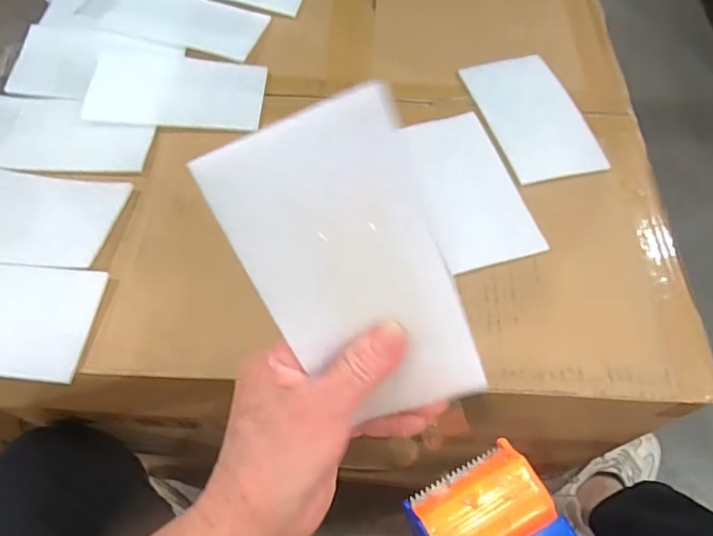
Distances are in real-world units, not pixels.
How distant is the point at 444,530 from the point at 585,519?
61.7 centimetres

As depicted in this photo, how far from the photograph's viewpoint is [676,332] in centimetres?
35.8

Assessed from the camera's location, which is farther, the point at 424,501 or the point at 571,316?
the point at 571,316

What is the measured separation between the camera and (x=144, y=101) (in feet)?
1.476

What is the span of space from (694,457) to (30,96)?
1.029 meters

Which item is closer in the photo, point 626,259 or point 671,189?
point 626,259

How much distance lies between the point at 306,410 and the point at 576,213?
285 mm

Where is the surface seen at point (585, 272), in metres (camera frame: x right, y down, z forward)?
(0.165, 0.004, 0.375)

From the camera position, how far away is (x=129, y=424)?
48.1cm

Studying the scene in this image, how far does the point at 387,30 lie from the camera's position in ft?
1.710

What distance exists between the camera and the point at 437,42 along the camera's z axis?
516mm

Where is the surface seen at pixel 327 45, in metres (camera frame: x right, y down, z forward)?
(-0.028, -0.218, 0.511)

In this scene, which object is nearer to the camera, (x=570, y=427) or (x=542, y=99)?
(x=570, y=427)

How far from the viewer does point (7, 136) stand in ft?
1.391

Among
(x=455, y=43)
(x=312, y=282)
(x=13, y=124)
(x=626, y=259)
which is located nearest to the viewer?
(x=312, y=282)

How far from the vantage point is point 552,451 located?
18.62 inches

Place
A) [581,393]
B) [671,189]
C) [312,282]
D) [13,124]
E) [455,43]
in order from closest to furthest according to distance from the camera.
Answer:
[312,282]
[581,393]
[13,124]
[455,43]
[671,189]

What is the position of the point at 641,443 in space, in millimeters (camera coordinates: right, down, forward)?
(454, 279, 828)

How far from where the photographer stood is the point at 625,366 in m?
0.341

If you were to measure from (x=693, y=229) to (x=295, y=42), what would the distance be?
919 mm

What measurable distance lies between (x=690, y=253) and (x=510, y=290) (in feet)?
2.765

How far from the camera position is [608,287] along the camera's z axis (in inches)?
14.53

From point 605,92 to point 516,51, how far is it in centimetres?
9.4
